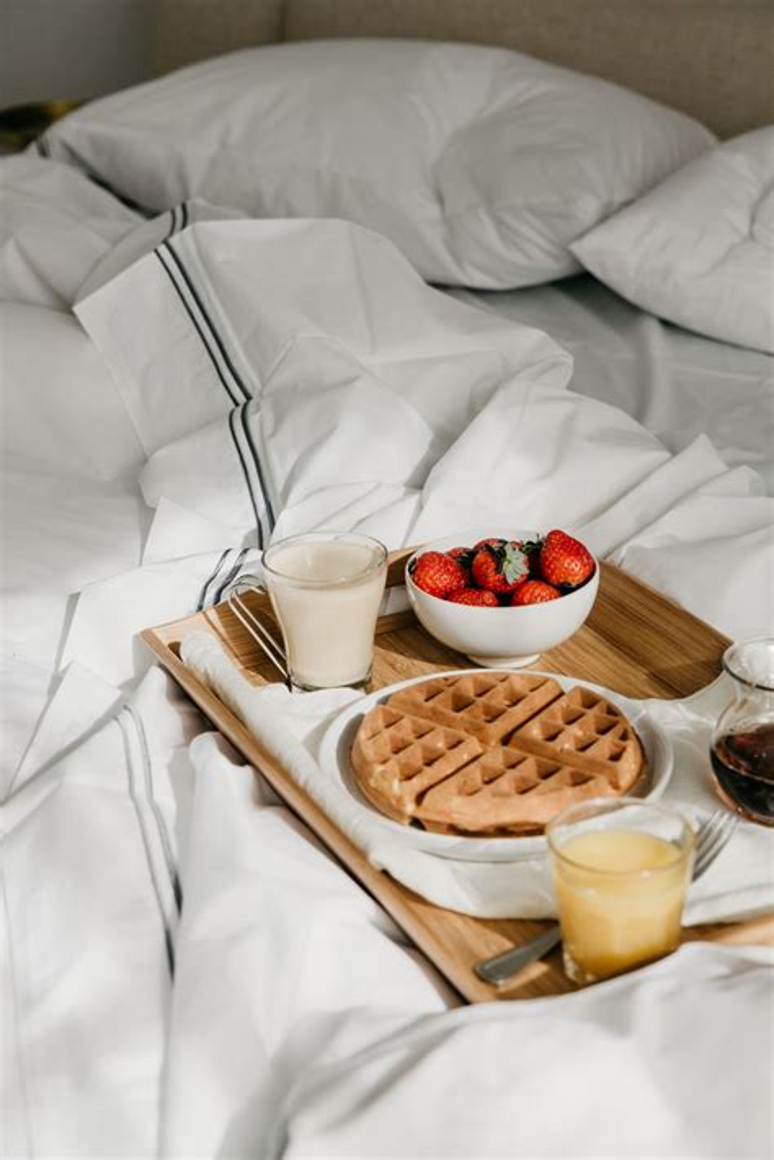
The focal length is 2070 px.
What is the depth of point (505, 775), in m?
1.194
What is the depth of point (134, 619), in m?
1.448
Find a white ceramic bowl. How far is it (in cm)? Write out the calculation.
Location: (502, 622)
Endpoints: (409, 597), (580, 625)
Apparent span = √((580 - 409)² + (625 - 597)²) = 173 px
Physical span ≈ 11.4 cm
Depth = focal length × physical span / apparent span = 2070 × 11.4 / 173 = 136.4 cm
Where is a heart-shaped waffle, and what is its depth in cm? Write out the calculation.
Location: (492, 751)
Endpoints: (351, 757), (639, 744)
Apparent span = √((639 - 351)² + (757 - 744)²) = 288 px
Physical span ≈ 17.0 cm
Depth = focal length × physical span / apparent span = 2070 × 17.0 / 288 = 122.2 cm
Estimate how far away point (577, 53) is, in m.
2.597
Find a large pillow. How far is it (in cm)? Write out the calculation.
Location: (395, 147)
Endpoints: (57, 128), (699, 152)
Apparent span = √((699 - 57)² + (152 - 128)²) = 642 px
Physical span ≈ 72.2 cm
Depth = focal length × physical span / apparent span = 2070 × 72.2 / 642 = 232.8 cm
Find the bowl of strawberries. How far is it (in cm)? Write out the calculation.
Location: (503, 593)
Endpoints: (409, 596), (598, 588)
Apparent span = √((598 - 409)² + (596 - 588)²) = 189 px
Physical span ≈ 12.5 cm
Depth = focal length × physical span / apparent span = 2070 × 12.5 / 189 = 136.9 cm
